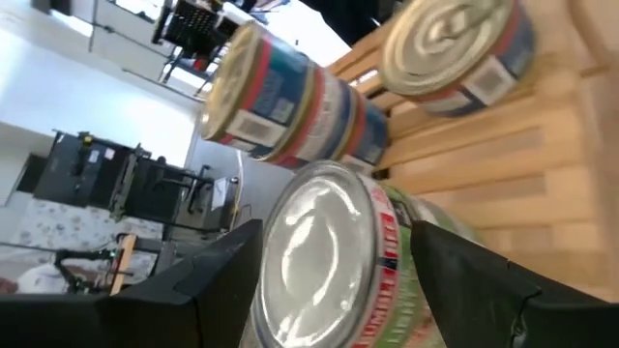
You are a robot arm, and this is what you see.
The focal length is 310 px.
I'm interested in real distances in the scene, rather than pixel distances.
measured distance the spot at pixel [35, 36] to the spot at pixel [442, 175] - 15.1 feet
the spot at pixel [140, 176] z-depth - 8.5 feet
the spot at pixel [35, 36] camera depth - 10.9 feet
the spot at pixel [110, 246] depth - 8.8 feet
